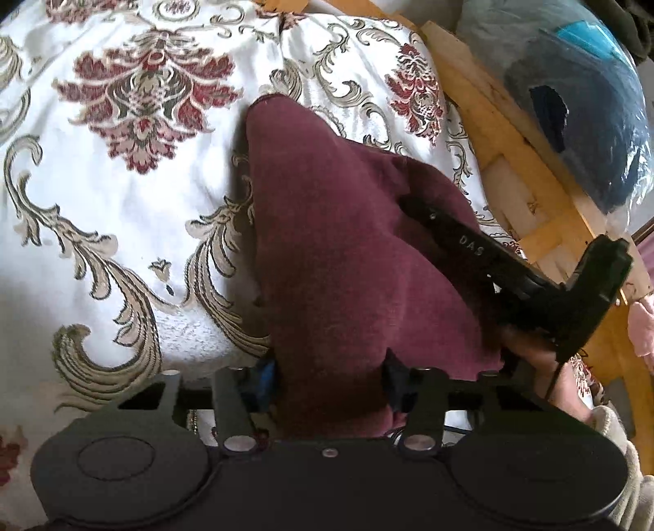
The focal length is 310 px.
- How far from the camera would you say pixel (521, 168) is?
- Pixel (521, 168) sits about 0.432 m away.
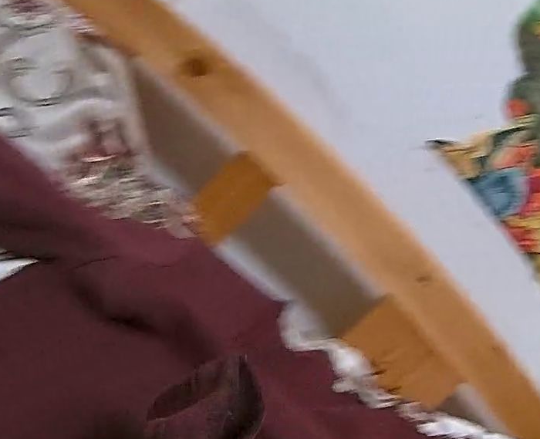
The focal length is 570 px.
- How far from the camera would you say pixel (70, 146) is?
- Pixel (70, 146) sits about 0.432 m away.
